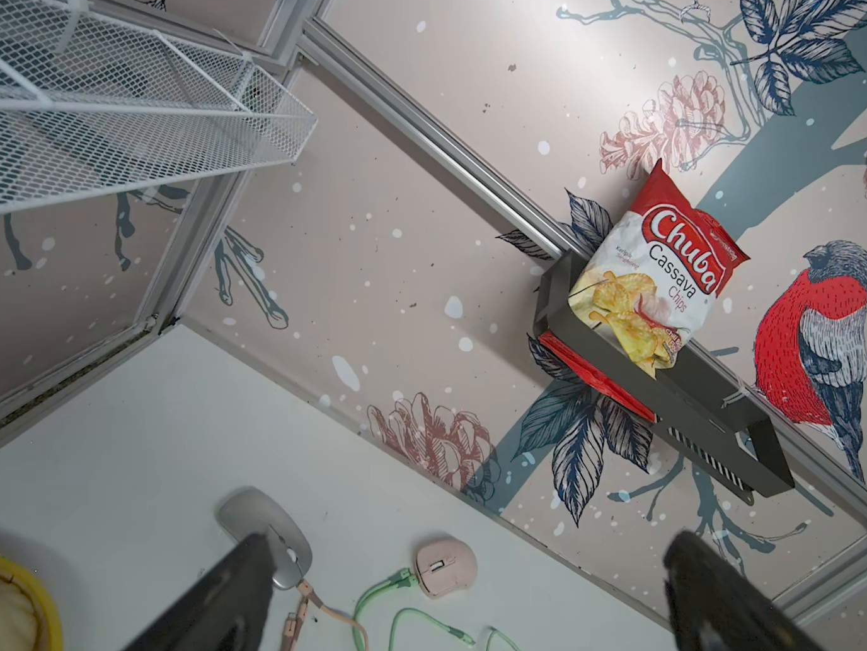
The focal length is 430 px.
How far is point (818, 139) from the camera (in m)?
0.562
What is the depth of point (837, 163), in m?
0.572
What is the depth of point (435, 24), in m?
0.509
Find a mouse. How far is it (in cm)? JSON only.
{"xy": [249, 514], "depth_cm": 45.1}
